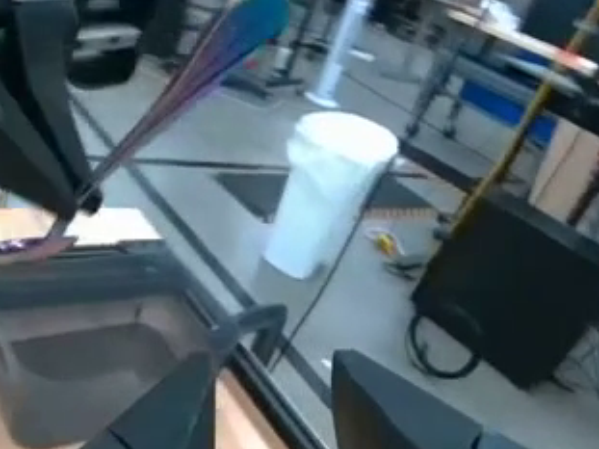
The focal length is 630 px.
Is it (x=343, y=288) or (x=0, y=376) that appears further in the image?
(x=343, y=288)

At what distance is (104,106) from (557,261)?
8.117ft

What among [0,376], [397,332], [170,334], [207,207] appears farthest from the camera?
[207,207]

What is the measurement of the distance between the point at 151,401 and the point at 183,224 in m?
2.605

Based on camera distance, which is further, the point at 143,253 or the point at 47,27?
the point at 143,253

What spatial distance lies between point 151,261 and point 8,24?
46.0 centimetres

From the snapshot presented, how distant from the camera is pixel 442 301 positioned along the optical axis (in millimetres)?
2491

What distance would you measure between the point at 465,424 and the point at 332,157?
7.354ft

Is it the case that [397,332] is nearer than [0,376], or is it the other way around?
[0,376]

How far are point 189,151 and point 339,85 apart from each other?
231.5 centimetres

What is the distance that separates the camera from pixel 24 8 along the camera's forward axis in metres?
0.223

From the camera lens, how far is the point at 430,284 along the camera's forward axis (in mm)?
2517

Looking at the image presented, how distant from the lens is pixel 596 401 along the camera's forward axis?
8.316 feet

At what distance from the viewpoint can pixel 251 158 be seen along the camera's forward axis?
11.854 feet

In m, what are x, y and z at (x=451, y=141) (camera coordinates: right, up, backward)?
(1.153, 0.630, -5.045)

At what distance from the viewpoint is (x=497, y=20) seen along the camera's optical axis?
389.0 centimetres

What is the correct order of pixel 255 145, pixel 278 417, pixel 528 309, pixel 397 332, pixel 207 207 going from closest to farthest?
pixel 278 417 < pixel 528 309 < pixel 397 332 < pixel 207 207 < pixel 255 145

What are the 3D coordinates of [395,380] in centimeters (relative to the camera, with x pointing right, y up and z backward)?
(1.4, -2.3, -9.3)

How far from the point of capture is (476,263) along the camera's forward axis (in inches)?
94.50

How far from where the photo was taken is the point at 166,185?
2.902 m

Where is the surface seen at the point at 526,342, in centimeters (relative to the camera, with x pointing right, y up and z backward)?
(81.7, -43.1, -235.3)

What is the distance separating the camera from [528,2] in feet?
10.120

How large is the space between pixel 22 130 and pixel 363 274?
105.22 inches
